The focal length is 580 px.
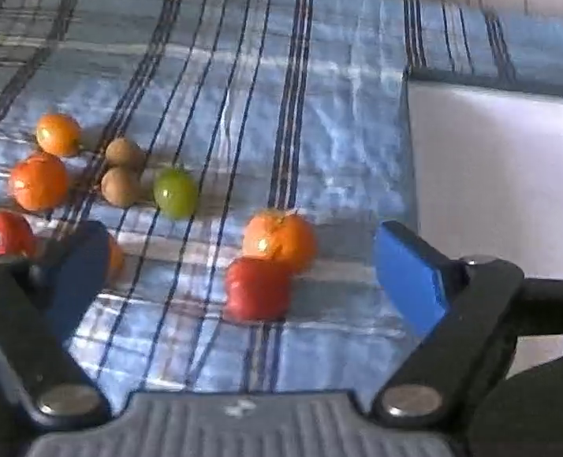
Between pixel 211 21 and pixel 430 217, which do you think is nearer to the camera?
pixel 430 217

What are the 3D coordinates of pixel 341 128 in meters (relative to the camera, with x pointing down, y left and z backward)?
(-0.073, -0.045, -0.429)

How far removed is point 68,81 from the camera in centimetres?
46.1

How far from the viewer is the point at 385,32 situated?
0.529m

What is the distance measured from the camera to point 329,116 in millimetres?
442

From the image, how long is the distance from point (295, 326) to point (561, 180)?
0.223 m

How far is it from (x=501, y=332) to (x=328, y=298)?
0.243m

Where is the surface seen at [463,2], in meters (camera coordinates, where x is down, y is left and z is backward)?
(-0.282, -0.241, -0.693)

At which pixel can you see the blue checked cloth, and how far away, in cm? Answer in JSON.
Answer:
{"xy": [233, 45], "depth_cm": 50.7}

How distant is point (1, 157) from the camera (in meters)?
0.389

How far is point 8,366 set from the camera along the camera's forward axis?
65mm

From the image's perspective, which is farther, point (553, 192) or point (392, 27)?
point (392, 27)

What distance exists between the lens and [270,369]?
282 mm

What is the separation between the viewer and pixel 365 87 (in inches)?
18.53

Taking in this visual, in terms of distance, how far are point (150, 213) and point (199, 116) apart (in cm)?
10.9

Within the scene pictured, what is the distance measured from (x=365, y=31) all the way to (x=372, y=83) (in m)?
0.081

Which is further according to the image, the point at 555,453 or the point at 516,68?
the point at 516,68

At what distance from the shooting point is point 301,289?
1.066 feet
